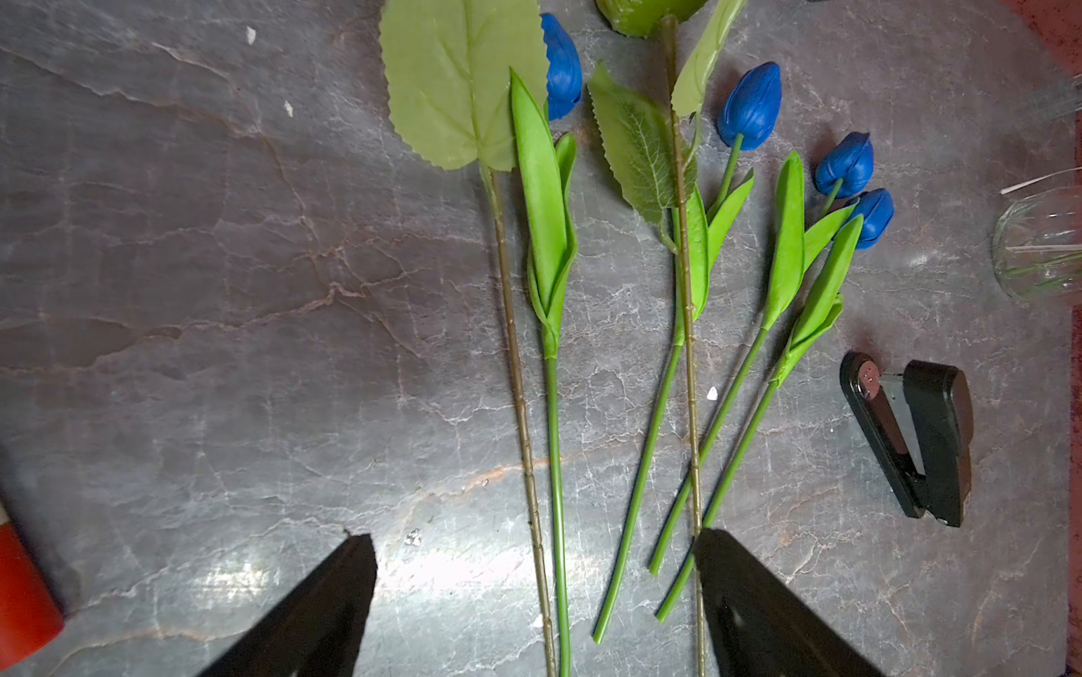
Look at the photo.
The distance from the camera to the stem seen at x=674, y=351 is 8.9 inches.
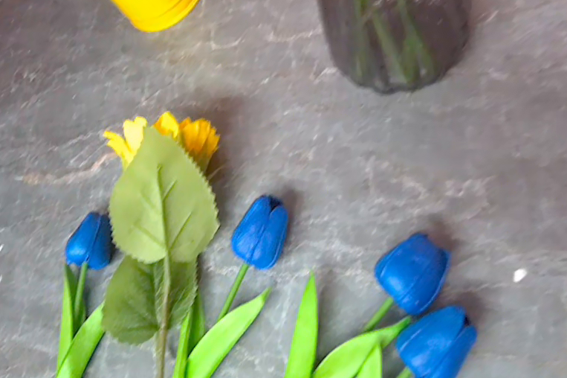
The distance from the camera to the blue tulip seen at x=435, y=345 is 10.2 inches.
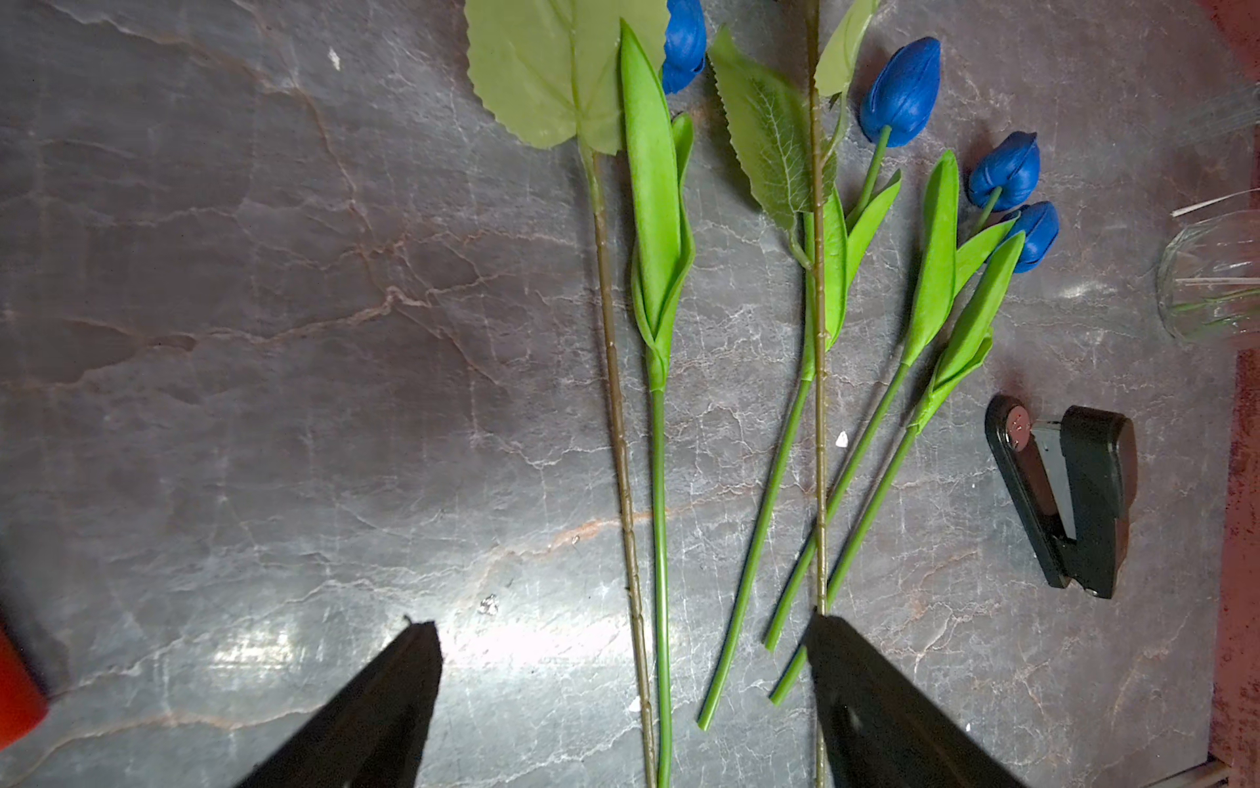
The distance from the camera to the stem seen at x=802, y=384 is 8.6 inches.
